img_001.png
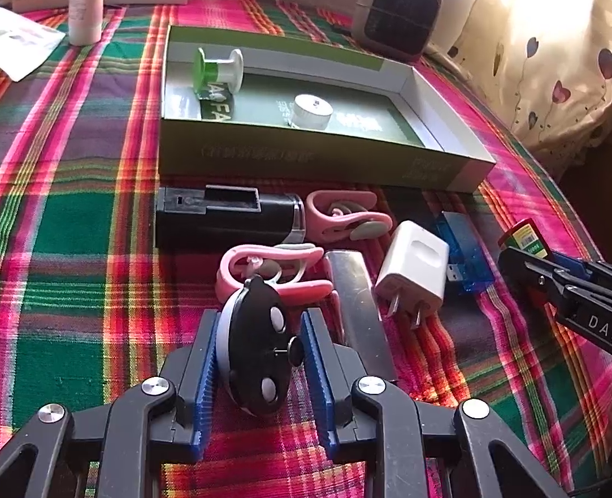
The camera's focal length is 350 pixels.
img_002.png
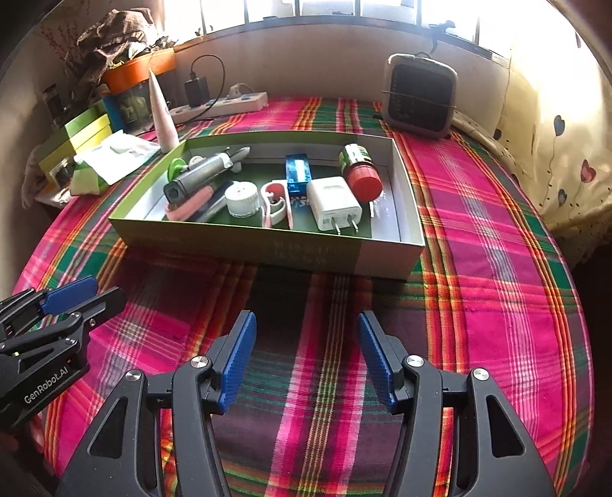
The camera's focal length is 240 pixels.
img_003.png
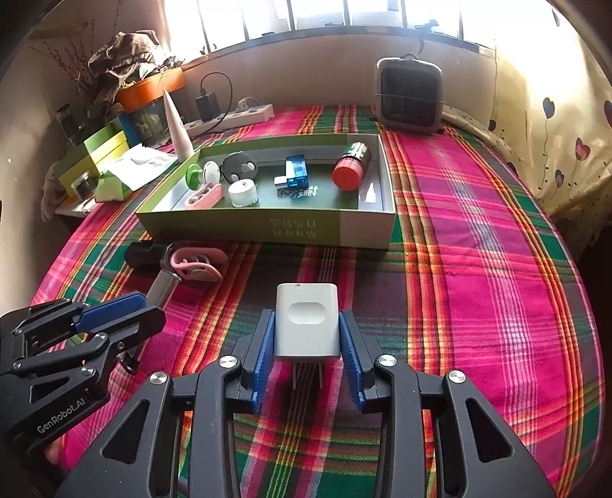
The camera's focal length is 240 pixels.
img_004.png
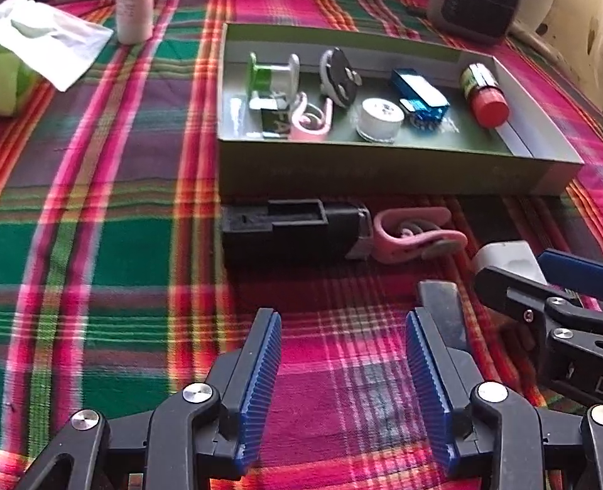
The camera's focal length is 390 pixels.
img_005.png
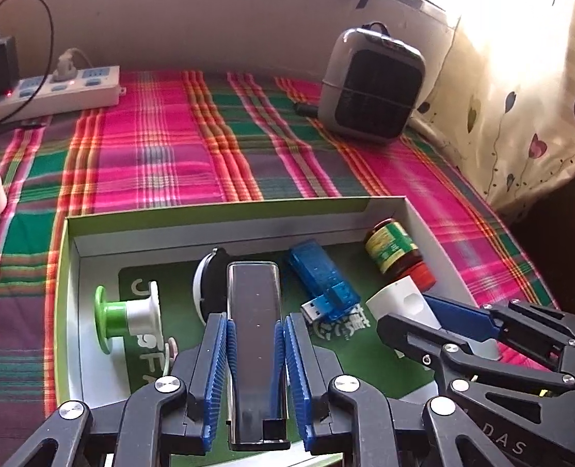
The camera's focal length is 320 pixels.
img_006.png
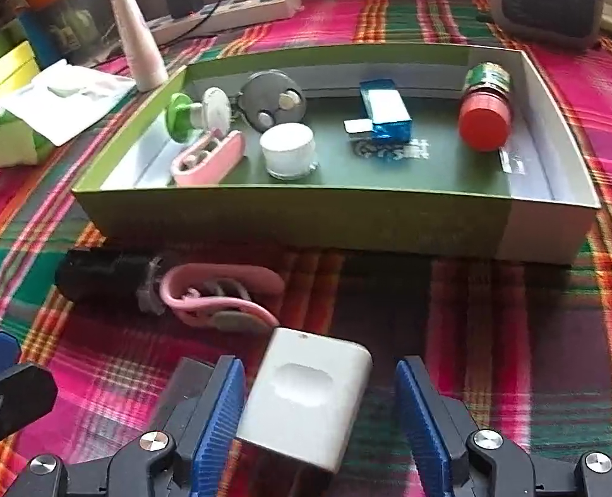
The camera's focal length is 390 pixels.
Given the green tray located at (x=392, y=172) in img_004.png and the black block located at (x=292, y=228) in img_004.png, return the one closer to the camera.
It looks like the black block is nearer.
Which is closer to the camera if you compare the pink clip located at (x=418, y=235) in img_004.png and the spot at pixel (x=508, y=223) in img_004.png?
The pink clip located at (x=418, y=235) in img_004.png, by the look of it.
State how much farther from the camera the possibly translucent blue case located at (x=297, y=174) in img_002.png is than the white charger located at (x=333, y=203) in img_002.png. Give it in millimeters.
About 34mm.
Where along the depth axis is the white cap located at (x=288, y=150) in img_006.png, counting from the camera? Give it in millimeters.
It's about 187mm away.
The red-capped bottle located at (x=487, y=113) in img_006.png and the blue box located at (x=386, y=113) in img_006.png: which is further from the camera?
I think the blue box.
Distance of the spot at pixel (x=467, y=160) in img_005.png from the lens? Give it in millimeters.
It's roughly 520mm from the lens.
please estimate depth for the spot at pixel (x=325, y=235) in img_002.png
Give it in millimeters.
Roughly 126mm.
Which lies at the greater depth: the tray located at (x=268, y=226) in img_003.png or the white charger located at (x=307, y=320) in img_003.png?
the tray
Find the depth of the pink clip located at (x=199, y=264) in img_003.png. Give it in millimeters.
Roughly 162mm from the viewpoint.
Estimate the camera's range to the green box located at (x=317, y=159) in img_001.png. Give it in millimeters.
Looks like 189mm.
